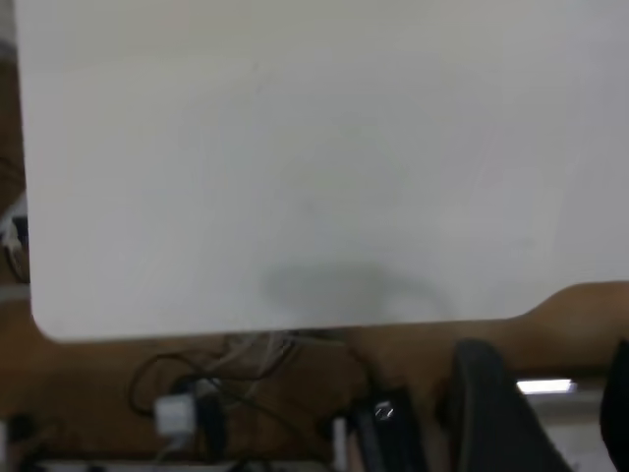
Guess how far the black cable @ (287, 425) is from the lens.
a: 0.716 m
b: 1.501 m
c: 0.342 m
b
